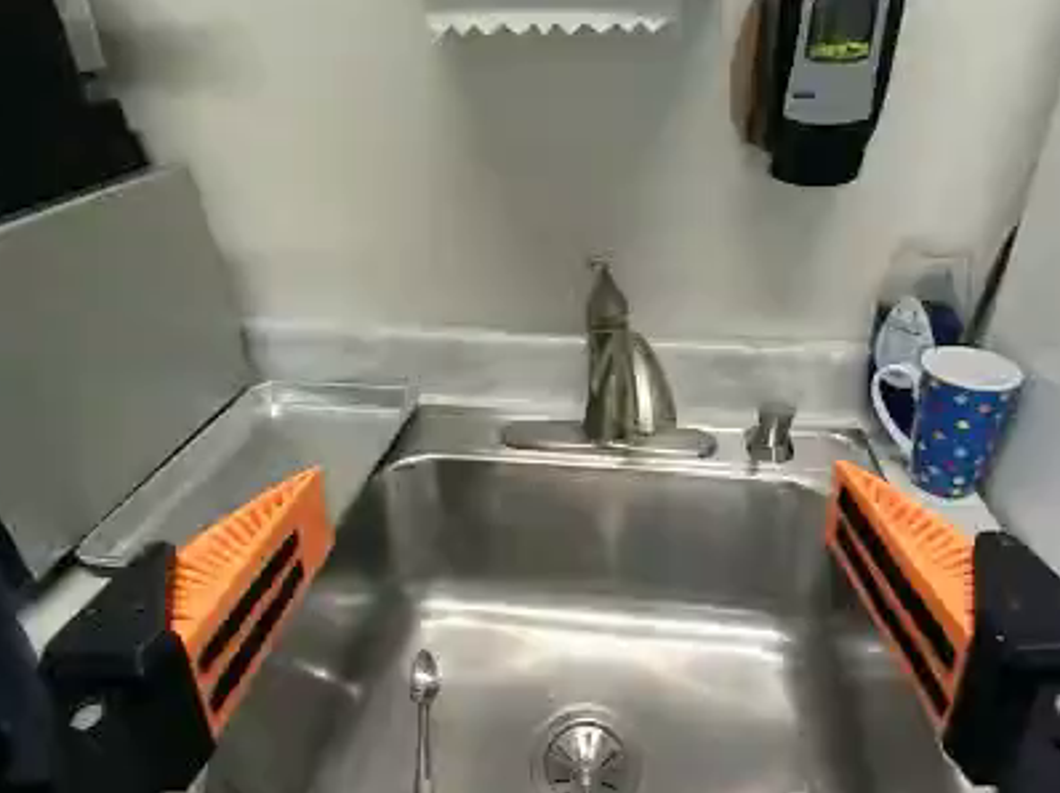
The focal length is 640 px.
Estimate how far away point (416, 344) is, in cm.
84.5
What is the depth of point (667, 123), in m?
0.70
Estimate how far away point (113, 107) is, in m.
0.66
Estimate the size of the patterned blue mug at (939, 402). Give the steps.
True size ≈ 14.4 cm
Edges: (910, 472), (963, 347)
Apparent size = √((963 - 910)² + (472 - 347)²) = 136 px
